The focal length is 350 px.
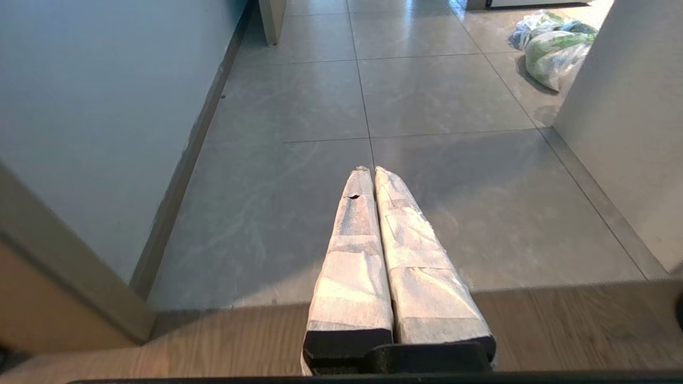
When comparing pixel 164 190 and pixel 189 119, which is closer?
pixel 164 190

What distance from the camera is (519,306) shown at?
79.2 centimetres

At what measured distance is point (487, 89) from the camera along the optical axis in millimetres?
1426

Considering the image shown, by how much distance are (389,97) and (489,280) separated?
2.814ft

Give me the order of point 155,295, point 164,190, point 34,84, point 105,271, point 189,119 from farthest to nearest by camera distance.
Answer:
point 189,119 → point 164,190 → point 155,295 → point 105,271 → point 34,84

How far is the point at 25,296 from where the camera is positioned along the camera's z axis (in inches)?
23.40

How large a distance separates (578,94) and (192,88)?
128.3cm

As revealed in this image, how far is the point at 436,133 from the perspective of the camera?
1.244 metres

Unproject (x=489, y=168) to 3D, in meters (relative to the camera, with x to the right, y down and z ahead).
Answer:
(0.479, -0.097, 1.107)

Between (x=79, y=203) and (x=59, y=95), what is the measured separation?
0.195 metres

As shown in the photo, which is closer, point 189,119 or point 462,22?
point 189,119

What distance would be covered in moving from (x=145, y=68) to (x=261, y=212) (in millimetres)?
486

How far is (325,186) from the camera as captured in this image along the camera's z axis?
1.078 meters

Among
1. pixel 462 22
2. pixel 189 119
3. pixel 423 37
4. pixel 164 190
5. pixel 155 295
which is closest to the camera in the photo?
pixel 155 295

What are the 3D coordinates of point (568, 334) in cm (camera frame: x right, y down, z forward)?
(49.9, 29.6, 74.7)

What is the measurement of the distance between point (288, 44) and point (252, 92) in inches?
18.99

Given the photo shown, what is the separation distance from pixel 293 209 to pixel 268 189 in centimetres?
12.0

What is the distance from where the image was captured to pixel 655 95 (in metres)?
0.830

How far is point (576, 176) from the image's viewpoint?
106.6cm

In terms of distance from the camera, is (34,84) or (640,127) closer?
(34,84)

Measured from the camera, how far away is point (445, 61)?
161.7 cm

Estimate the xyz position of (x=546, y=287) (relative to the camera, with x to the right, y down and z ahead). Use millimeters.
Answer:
(493, 213, 820)

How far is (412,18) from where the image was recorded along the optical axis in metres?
1.989
